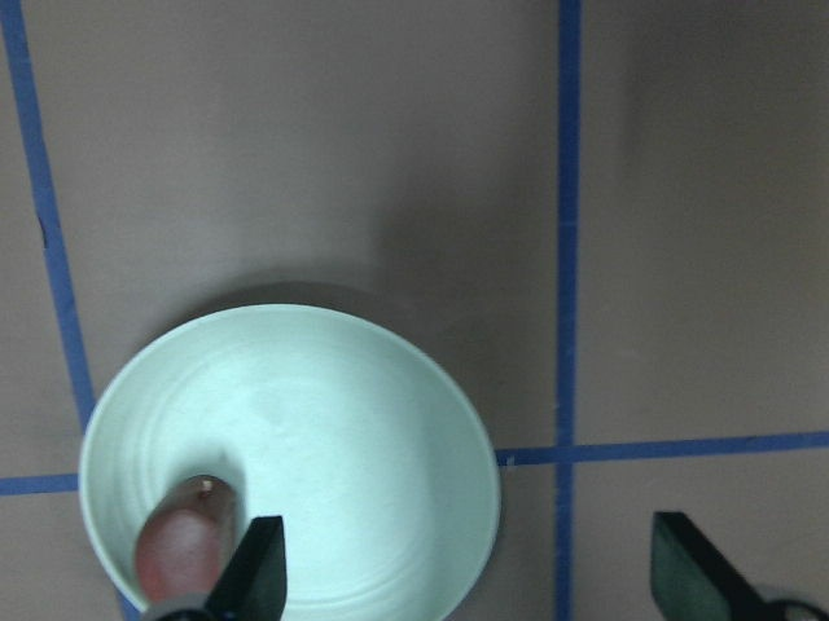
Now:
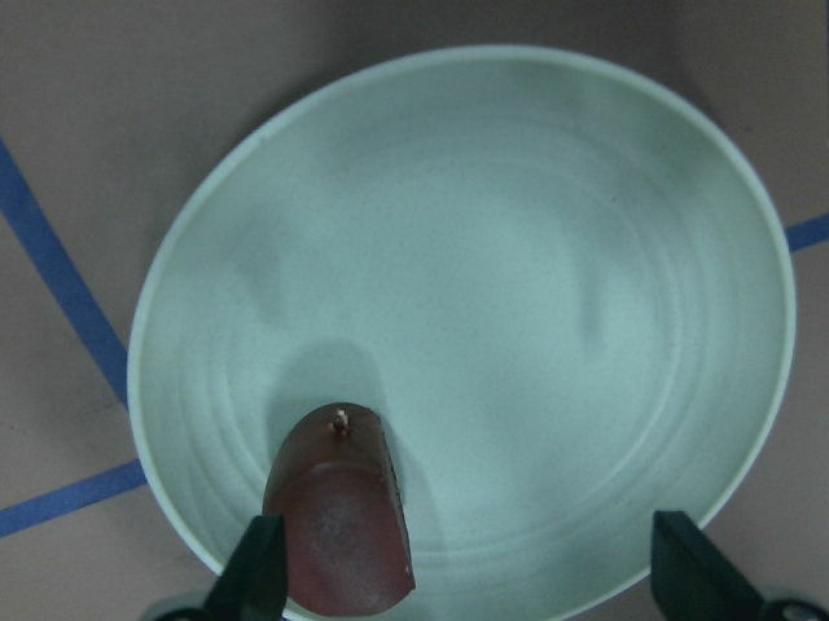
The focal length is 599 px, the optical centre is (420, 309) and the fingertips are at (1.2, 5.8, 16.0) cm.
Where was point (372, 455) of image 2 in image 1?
[214, 514]
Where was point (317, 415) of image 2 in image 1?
[195, 480]
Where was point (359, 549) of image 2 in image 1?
[189, 569]
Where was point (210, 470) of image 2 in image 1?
[120, 493]
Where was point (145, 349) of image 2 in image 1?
[105, 411]
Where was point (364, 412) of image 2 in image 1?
[224, 486]
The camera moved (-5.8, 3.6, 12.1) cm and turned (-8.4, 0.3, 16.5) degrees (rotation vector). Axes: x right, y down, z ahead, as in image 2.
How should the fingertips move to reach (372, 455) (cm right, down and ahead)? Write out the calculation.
Same point in image 1: (214, 514)
Lens distortion: small
Corrected for the turn = (214, 514) rotated by (8.4, -0.3, -16.5) degrees = (271, 469)
Disparity in x = 271 - 372 = -101 px
Pixels from centre = 271 - 420 = -149 px
Depth = (focal length · move right - pixels from centre · move ahead) / disparity = (599 · (-5.8) - (-149) · 12.1) / (-101) = (-3474.2 - (-1802.9)) / (-101) = -1671.3 / (-101) = 16.5 cm
Right of the camera = (x - centre x) · depth / focal length = (372 - 420) · 16.5 / 599 = -1.3 cm
Down from the camera = (y - centre y) · depth / focal length = (455 - 309) · 16.5 / 599 = 4.0 cm
Offset = (right, down, depth) - fingertips = (-1.3, 4.0, 16.5) - (1.2, 5.8, 16.0) = (-2.5, -1.8, 0.5) cm
Between the fingers? maybe
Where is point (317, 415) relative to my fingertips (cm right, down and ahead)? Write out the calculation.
Same point in image 1: (195, 480)
Lens distortion: small
Corrected for the turn = (195, 480) rotated by (8.4, -0.3, -16.5) degrees = (243, 444)
Disparity in x = 243 - 317 = -74 px
Pixels from centre = 243 - 420 = -177 px
Depth = (focal length · move right - pixels from centre · move ahead) / disparity = (599 · (-5.8) - (-177) · 12.1) / (-74) = (-3474.2 - (-2141.7)) / (-74) = -1332.5 / (-74) = 18.0 cm
Right of the camera = (x - centre x) · depth / focal length = (317 - 420) · 18.0 / 599 = -3.1 cm
Down from the camera = (y - centre y) · depth / focal length = (415 - 309) · 18.0 / 599 = 3.2 cm
Offset = (right, down, depth) - fingertips = (-3.1, 3.2, 18.0) - (1.2, 5.8, 16.0) = (-4.3, -2.6, 2.0) cm
Between the fingers? no
